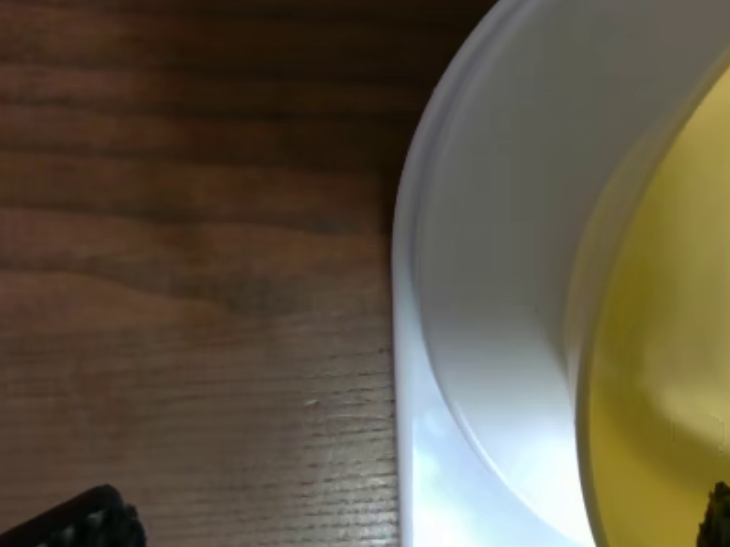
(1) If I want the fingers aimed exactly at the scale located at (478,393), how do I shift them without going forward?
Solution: 0.5 inches right, then 0.2 inches up.
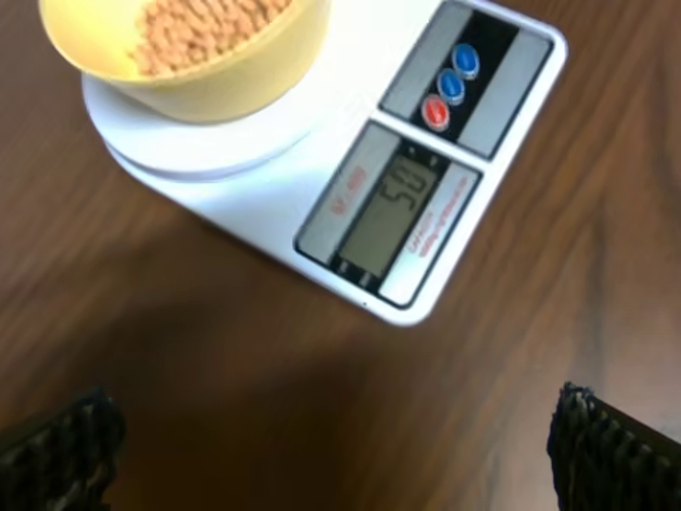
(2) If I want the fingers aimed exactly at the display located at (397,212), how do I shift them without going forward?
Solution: 1.0 inches right, then 0.1 inches up.
